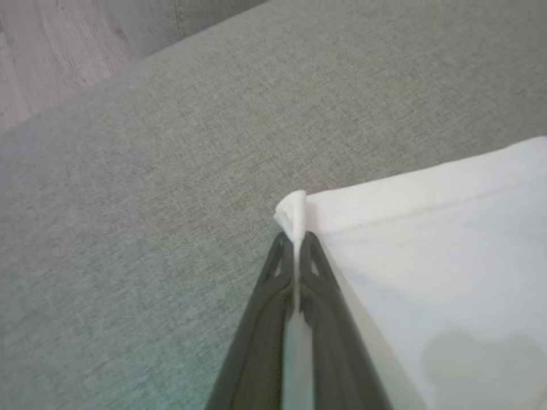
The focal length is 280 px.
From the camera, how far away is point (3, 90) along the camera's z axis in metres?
0.641

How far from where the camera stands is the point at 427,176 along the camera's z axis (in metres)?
0.110

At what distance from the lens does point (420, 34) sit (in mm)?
138

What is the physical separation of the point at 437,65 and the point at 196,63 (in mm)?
121

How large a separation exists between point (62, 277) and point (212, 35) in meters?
0.141

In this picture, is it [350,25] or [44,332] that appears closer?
[44,332]

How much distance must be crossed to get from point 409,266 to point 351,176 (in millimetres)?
42

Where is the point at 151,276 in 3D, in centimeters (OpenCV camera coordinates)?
(-4.7, 2.8, 10.9)

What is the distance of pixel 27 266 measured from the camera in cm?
11.8

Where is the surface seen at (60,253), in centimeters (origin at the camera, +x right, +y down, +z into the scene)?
(-8.7, 2.0, 11.8)

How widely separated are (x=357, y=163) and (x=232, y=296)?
0.073 meters

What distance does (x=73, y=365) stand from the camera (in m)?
0.102

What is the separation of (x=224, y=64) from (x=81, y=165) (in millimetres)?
84

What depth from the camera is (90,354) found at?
10.2 cm

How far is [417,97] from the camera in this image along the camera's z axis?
12.3 centimetres

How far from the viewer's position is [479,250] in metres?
0.097

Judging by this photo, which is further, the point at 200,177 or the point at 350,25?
the point at 350,25

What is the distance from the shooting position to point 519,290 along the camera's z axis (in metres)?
0.090

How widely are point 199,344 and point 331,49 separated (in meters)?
0.147

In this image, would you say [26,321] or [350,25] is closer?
[26,321]

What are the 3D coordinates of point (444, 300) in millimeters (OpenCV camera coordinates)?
(61, 34, 93)
